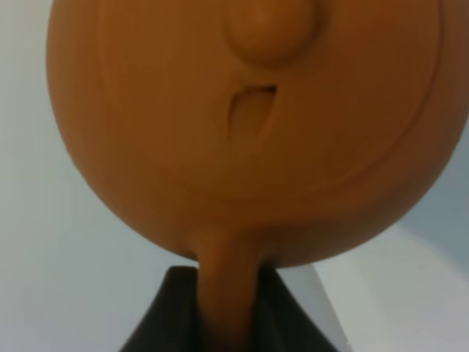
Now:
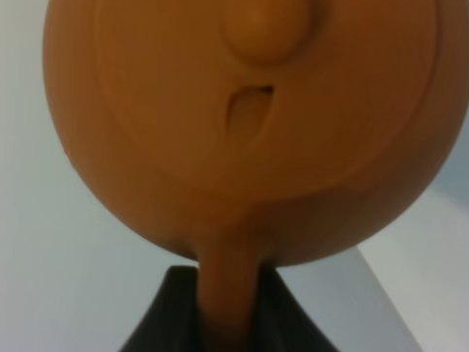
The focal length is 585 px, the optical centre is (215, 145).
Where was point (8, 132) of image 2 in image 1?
out of view
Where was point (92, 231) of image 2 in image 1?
[36, 212]
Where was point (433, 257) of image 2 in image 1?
[373, 276]
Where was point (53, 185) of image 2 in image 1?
[2, 159]
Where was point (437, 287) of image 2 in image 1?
[373, 306]
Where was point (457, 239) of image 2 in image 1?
[399, 261]
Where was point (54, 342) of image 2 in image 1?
out of view
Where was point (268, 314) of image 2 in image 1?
on the gripper
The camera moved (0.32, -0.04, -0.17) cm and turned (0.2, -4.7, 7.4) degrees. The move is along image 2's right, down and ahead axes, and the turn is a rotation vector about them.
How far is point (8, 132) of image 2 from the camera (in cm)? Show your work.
Match in image 1: out of view, so can't triangulate
Depth ≈ 29.6 cm
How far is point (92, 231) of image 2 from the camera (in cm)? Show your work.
Match in image 1: (36, 212)
Lens distortion: small
With the camera's turn undone = (36, 212) rotated by (-0.2, 4.7, -7.4) degrees = (97, 232)
Shift in x = 97 - 92 = 5 px, too small to triangulate
Depth ≈ 30.5 cm
